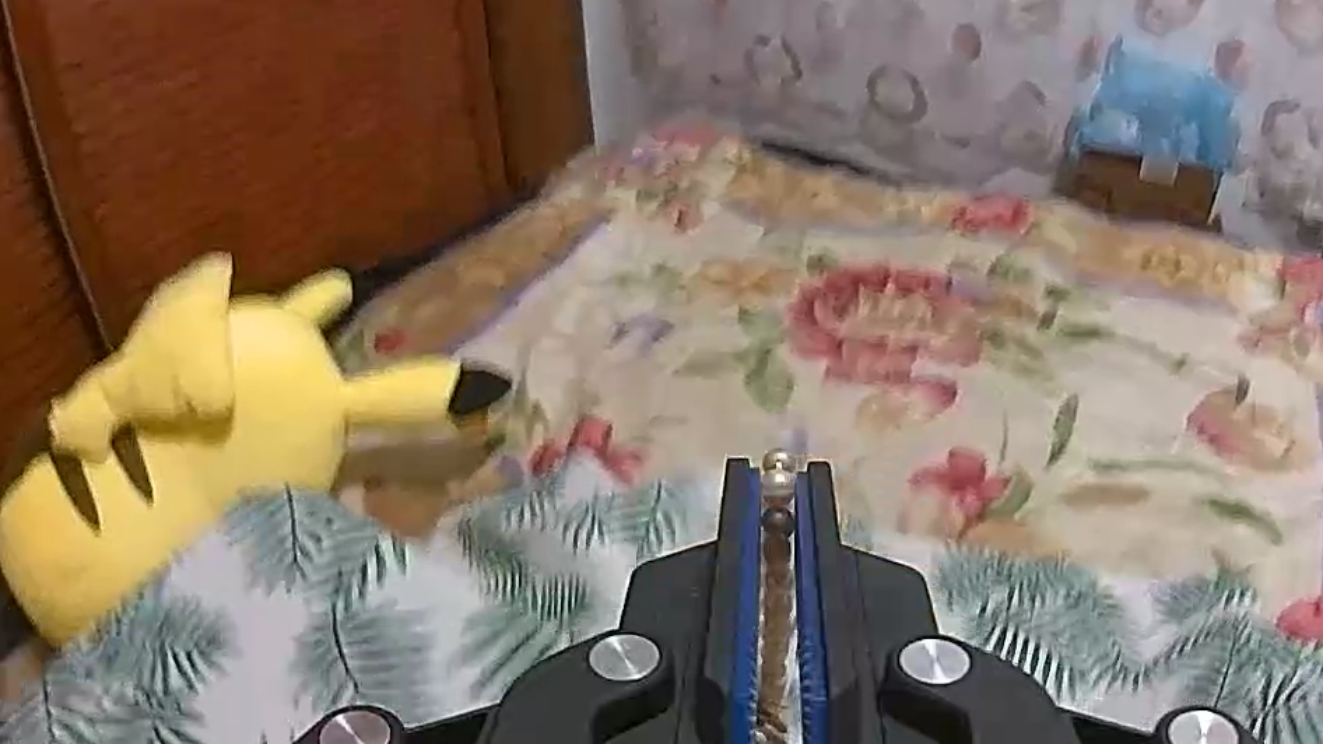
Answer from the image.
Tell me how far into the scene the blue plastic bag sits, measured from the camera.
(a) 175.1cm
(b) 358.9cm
a
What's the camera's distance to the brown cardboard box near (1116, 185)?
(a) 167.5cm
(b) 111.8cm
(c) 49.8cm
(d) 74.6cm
a
